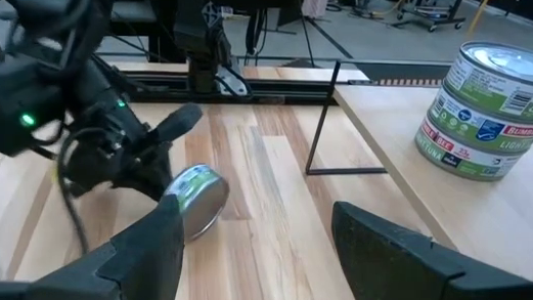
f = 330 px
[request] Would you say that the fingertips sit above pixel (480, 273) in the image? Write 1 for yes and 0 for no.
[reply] 1
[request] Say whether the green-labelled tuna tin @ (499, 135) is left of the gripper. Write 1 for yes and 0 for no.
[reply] 0
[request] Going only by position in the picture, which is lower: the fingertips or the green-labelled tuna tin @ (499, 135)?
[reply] the fingertips
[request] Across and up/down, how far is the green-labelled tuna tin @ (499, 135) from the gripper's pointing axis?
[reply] 20.5 cm to the right and 2.0 cm down
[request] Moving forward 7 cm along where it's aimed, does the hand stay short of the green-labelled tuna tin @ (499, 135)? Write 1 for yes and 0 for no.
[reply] 1
